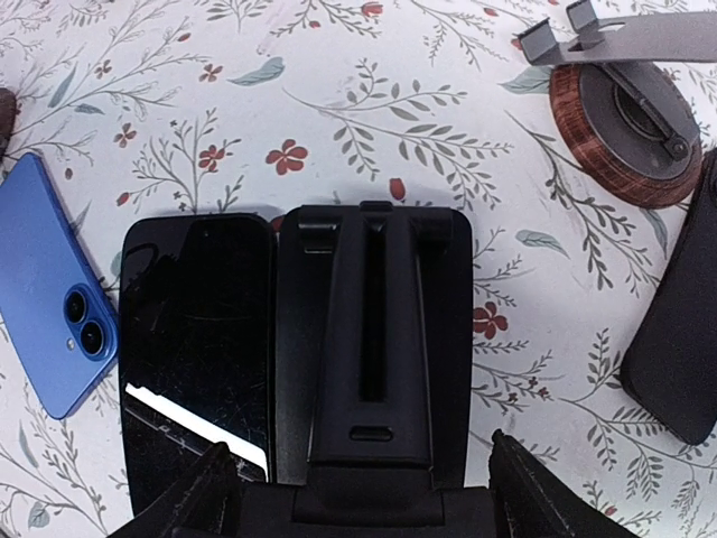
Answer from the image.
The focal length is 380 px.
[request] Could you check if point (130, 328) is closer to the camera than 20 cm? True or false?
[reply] true
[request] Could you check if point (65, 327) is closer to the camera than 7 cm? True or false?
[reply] false
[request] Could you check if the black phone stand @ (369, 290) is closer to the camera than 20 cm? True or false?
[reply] true
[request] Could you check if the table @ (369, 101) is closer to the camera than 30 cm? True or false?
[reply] true
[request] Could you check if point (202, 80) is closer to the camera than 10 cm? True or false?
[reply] false
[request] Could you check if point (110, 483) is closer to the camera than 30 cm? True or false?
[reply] true
